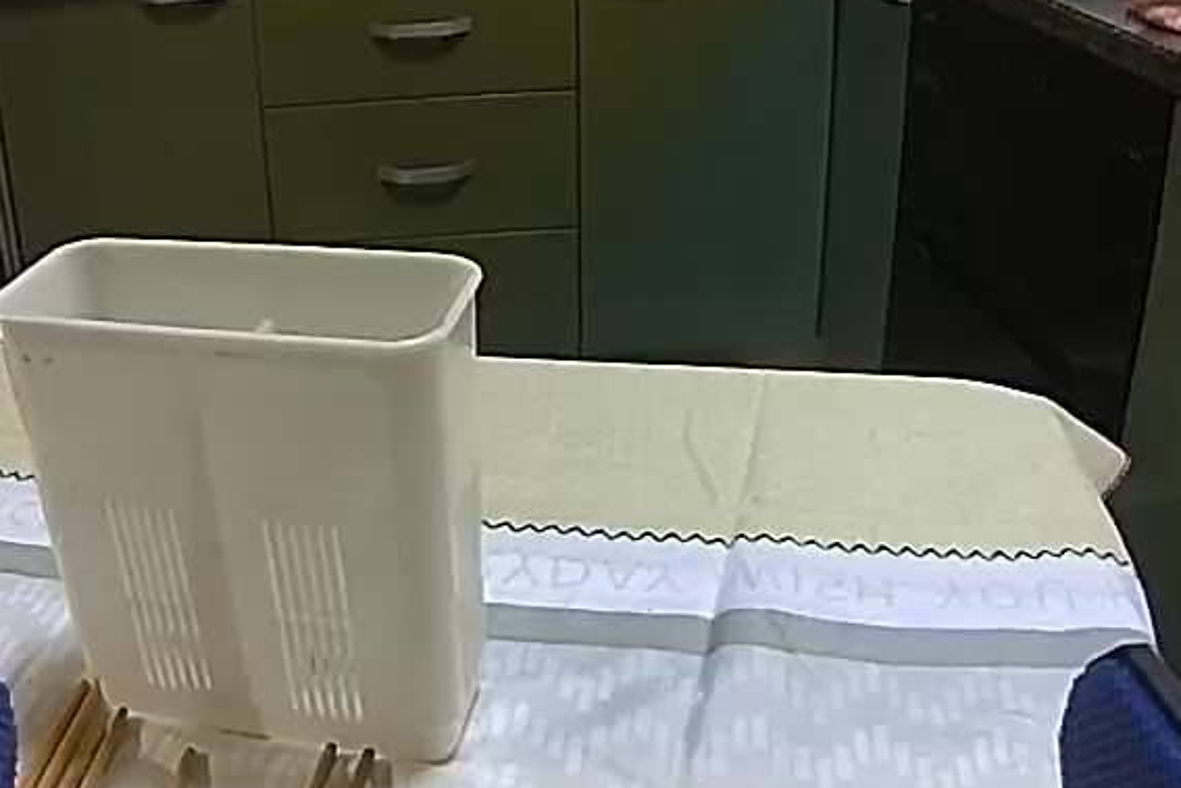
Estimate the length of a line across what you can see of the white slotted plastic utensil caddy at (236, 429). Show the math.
Real span ≈ 16.2 cm
Edges: (236, 244), (236, 730)
Span in pixels = 730 − 244 = 486 px
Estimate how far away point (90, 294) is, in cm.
40.8
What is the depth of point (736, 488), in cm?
55.2
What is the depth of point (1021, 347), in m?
1.379
